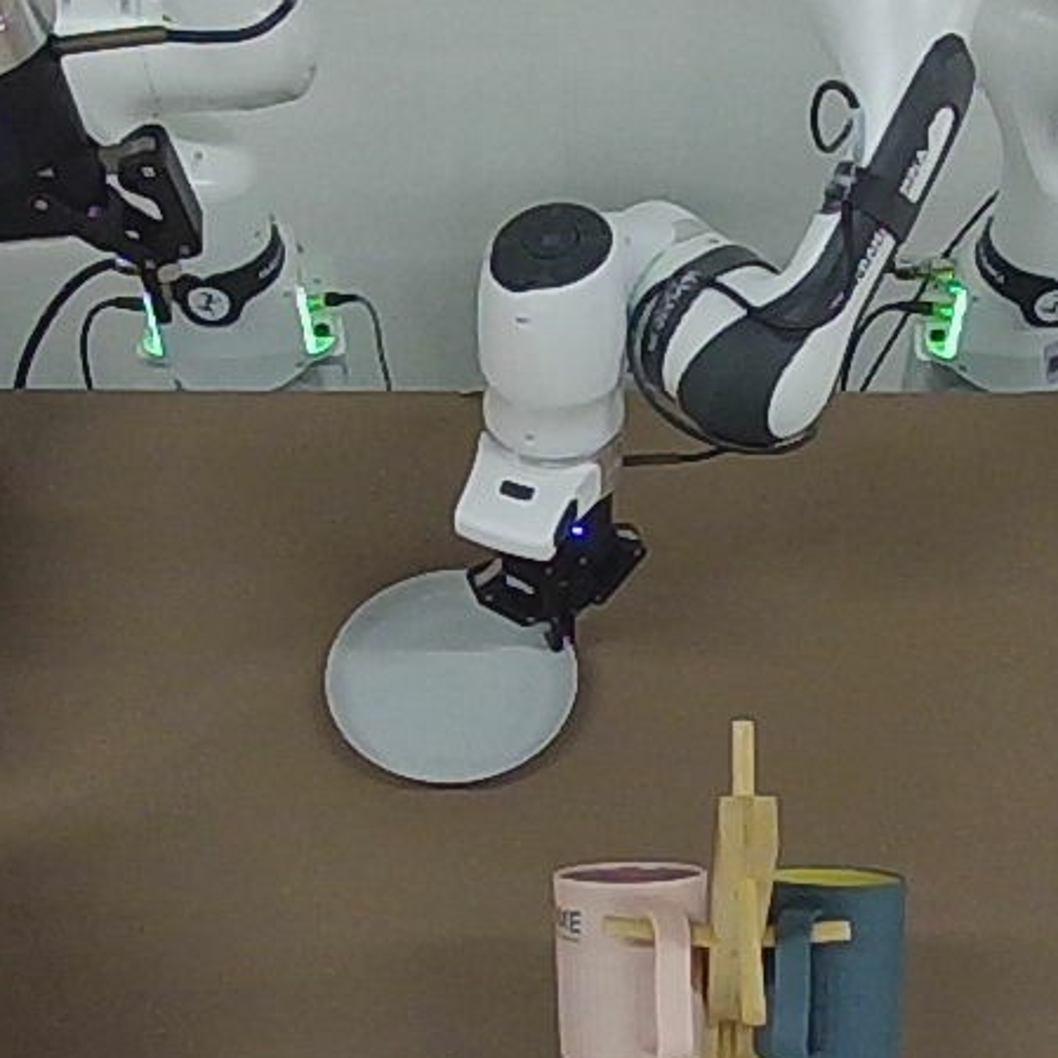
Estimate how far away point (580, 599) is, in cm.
104.4
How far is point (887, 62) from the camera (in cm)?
79.9
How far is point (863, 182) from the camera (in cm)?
80.7
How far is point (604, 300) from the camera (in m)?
0.81
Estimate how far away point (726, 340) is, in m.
0.82
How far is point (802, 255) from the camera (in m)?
0.82
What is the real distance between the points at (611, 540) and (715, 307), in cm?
22.5
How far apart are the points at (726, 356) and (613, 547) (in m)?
0.24
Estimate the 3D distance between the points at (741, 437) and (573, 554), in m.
0.17
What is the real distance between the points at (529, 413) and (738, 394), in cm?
12.7
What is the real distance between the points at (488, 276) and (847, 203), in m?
0.21
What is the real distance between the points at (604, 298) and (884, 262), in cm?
17.0
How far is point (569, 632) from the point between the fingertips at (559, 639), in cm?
2.3
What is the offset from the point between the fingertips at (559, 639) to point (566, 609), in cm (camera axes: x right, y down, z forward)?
0.7, -2.2, -3.5
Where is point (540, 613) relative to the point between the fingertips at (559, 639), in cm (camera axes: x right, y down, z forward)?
-1.1, -1.8, -4.4
